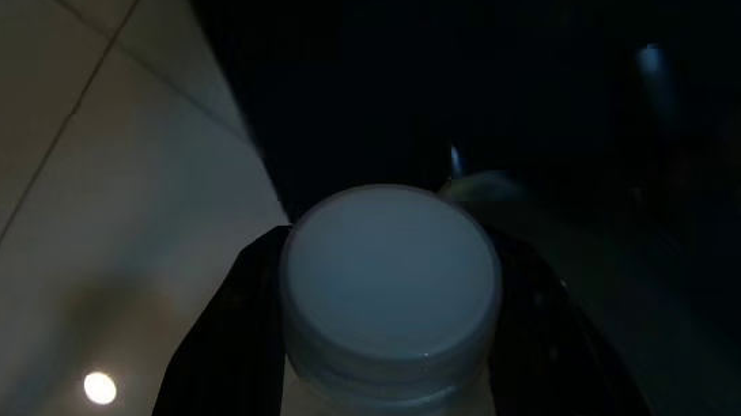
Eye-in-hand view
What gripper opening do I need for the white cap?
about 3.3 cm
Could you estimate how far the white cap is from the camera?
about 8.4 cm
